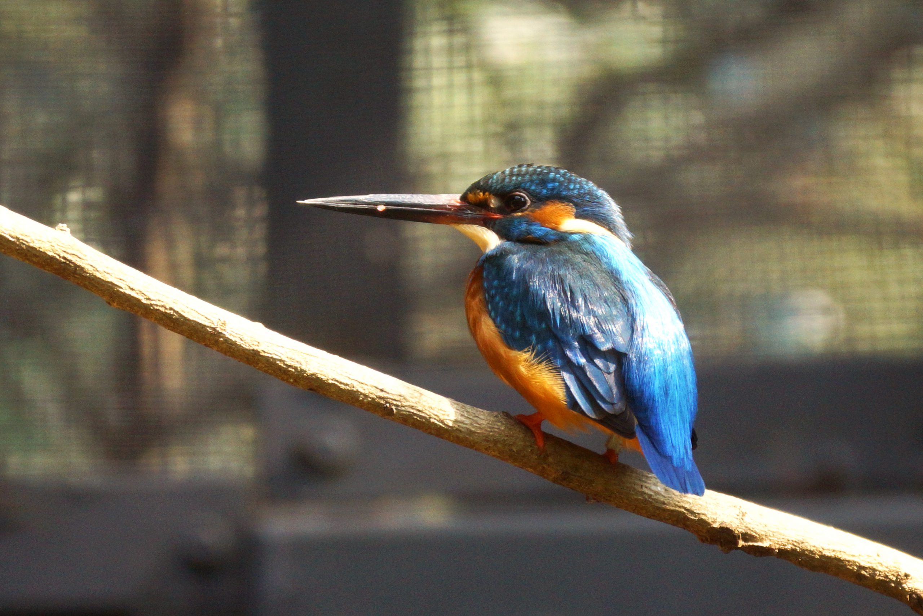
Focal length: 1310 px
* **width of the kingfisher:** 4.5 centimetres
